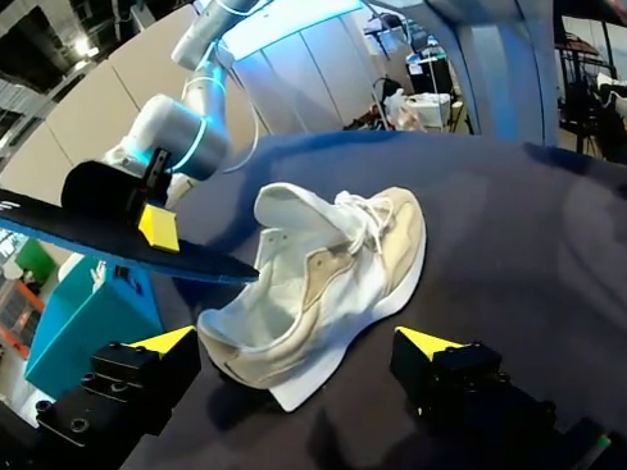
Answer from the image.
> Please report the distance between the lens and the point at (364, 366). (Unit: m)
0.236 m.
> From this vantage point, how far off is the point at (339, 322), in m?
0.224 m.
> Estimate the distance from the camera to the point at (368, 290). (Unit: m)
0.242 m.
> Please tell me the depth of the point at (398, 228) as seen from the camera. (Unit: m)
0.271 m.
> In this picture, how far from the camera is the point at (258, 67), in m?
1.944 m.
